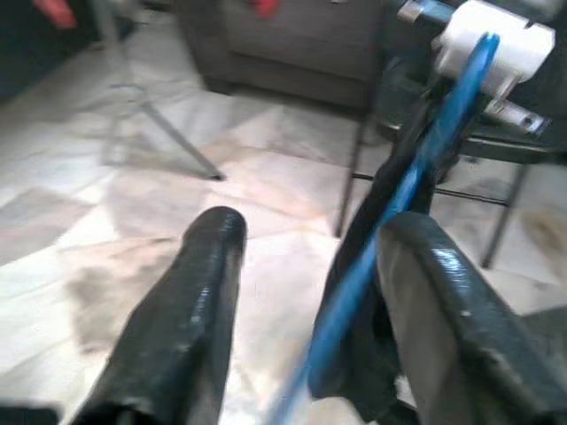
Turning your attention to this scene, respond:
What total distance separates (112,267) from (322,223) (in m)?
0.593

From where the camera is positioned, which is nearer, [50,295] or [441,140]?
[441,140]

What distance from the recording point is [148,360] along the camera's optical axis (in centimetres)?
6.5

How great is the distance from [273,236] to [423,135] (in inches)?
30.92

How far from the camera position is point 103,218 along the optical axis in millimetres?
1038

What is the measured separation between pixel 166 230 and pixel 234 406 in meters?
0.504

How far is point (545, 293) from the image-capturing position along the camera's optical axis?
893mm

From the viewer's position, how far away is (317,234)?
102.0 centimetres

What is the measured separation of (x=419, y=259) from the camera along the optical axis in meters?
0.075

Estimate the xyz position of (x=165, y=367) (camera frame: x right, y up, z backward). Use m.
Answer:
(-0.022, -0.028, -0.064)

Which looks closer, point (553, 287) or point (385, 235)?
point (385, 235)

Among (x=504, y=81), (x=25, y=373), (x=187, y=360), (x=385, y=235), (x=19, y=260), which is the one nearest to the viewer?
(x=187, y=360)

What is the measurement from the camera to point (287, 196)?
110.0 cm

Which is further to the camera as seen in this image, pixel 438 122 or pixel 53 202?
pixel 53 202

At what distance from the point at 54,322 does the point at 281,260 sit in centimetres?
58.0

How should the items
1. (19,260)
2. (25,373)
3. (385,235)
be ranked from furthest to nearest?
1. (19,260)
2. (25,373)
3. (385,235)

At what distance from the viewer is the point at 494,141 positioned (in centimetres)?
67.9

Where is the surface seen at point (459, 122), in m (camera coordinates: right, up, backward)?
(0.111, 0.058, -0.223)

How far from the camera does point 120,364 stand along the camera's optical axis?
0.211 ft

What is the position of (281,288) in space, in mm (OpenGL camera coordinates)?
(-7, -194, -921)

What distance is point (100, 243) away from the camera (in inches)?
38.74

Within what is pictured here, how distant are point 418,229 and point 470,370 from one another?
3.2 centimetres

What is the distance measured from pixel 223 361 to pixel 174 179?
1.123 meters
